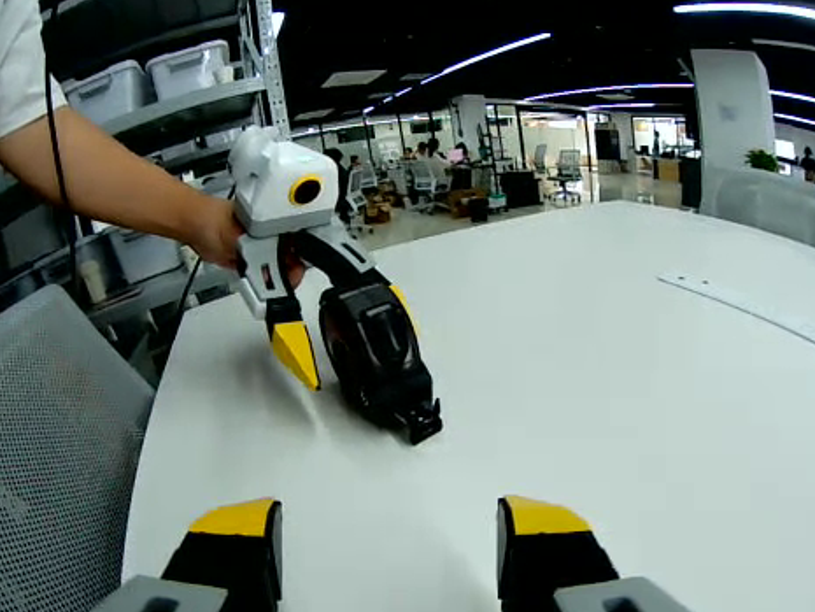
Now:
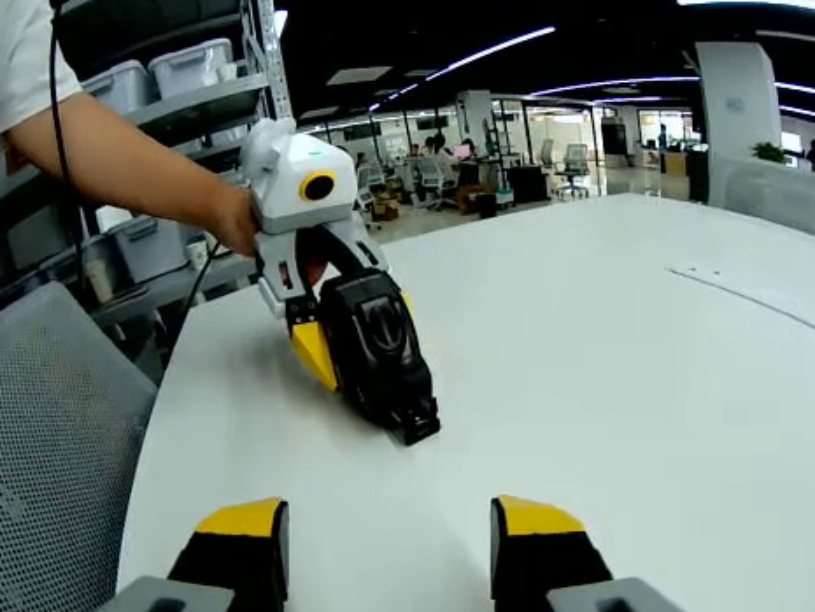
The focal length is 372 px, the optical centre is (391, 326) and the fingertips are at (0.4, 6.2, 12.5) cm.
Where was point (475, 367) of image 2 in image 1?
[471, 373]
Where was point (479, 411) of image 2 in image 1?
[479, 412]
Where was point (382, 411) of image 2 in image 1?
[386, 412]
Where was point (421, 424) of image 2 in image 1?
[425, 425]
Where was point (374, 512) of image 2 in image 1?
[373, 513]
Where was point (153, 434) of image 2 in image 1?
[152, 436]
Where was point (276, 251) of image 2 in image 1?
[258, 254]
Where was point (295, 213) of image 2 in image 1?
[282, 216]
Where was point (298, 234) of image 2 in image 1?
[281, 238]
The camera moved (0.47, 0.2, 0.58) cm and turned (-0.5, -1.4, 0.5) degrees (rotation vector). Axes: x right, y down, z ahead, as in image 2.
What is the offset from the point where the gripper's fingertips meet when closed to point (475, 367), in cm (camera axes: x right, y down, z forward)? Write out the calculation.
Match in image 1: (471, 373)
Lens distortion: small
Without the rotation = (471, 373) rotated by (0.5, 1.4, -0.5) degrees = (481, 369)
Shift in x = 481 - 475 = 6 px, too small to triangulate
Estimated depth ~ 26.3 cm
Right of the camera ~ 6.1 cm
Down from the camera ~ 2.9 cm
From the fingertips = (right, down, depth) - fingertips = (6.1, 2.9, 26.3) - (0.4, 6.2, 12.5) = (5.7, -3.3, 13.8) cm
Would closing now pinch that exact spot? no
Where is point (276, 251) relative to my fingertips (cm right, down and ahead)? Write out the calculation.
Match in image 1: (258, 254)
Lens distortion: small
Without the rotation = (258, 254) rotated by (0.5, 1.4, -0.5) degrees = (267, 252)
Shift in x = 267 - 276 = -9 px, too small to triangulate
Estimated depth ~ 26.5 cm
Right of the camera ~ -8.6 cm
Down from the camera ~ -5.6 cm
From the fingertips = (right, down, depth) - fingertips = (-8.6, -5.6, 26.5) - (0.4, 6.2, 12.5) = (-9.0, -11.8, 14.0) cm
Would closing now pinch that exact spot? no
